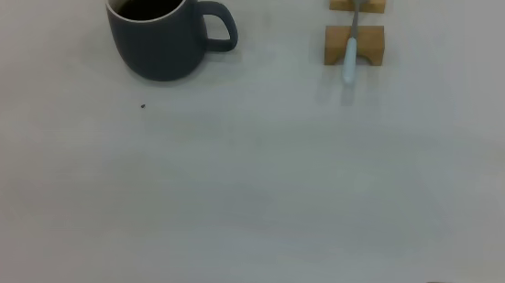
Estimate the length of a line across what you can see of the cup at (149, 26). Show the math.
True size ≈ 9.3 cm
Opposite edges: (116, 46), (197, 0)
Size in pixels = √((197 - 116)² + (46 - 0)²) = 93 px
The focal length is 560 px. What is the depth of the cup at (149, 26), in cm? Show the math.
Depth = focal length · true size / size in pixels = 560 · 9.3 / 93 = 56.0 cm
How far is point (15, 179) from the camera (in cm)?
53.0
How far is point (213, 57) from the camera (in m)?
0.596
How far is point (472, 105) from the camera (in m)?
0.555
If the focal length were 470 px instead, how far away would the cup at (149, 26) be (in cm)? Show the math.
Depth = focal length · true size / size in pixels = 470 · 9.3 / 93 = 47.0 cm
